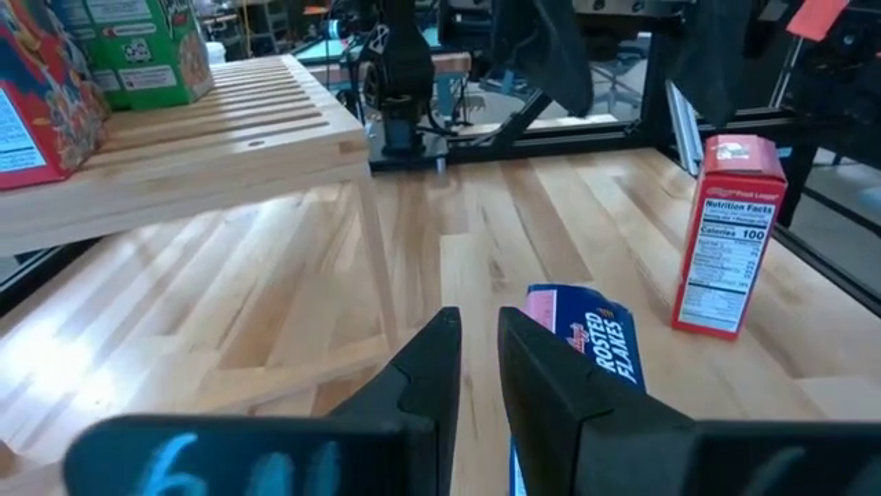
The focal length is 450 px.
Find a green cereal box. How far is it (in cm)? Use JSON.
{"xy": [147, 28], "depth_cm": 30.3}
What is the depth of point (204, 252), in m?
0.48
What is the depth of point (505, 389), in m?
0.10
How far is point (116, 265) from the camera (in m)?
0.47
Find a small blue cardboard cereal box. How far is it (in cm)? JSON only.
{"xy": [588, 321], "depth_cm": 15.6}
